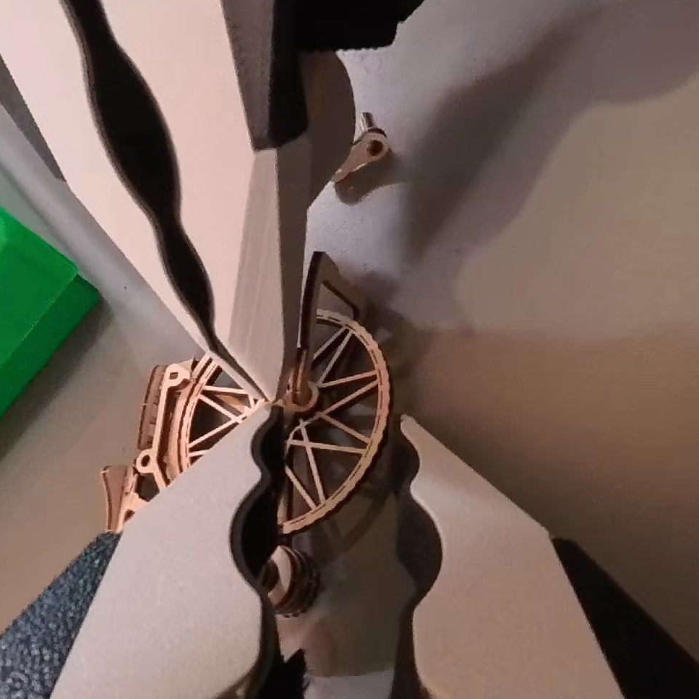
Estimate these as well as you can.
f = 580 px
distance from the surface at <292, 109> to the surface at <166, 22>?
Answer: 2.3 cm
Given the surface at <176, 428> and the surface at <166, 22>, return the one farther from the camera.
Answer: The surface at <176, 428>
What's the camera's distance to the surface at <489, 108>?
Answer: 18.6 cm
Between the surface at <489, 108> and the surface at <50, 484>, how far is it?
Answer: 18.3 cm
how far is the surface at <176, 428> from the surface at <129, 416> in real life
Answer: 3.2 cm
Guess how far the surface at <50, 484> is from the lens.
Answer: 19.5 cm
